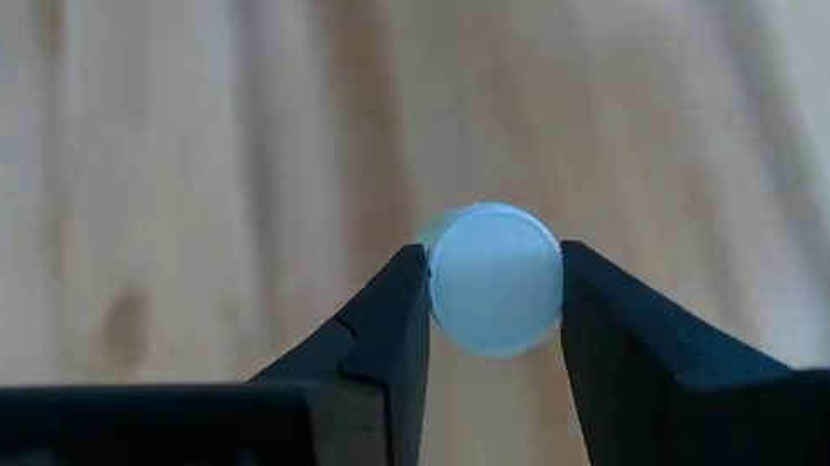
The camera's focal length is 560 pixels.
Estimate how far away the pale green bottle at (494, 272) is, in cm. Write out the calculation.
True size ~ 2.8 cm
Endpoints: (482, 203), (510, 355)
Apparent size = sqrt((510 - 482)**2 + (355 - 203)**2) = 155 px
Depth = focal length * true size / apparent size = 560 * 2.8 / 155 = 10.1 cm
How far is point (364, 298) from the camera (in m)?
0.081
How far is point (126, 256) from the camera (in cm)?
27.9
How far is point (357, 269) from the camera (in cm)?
30.2
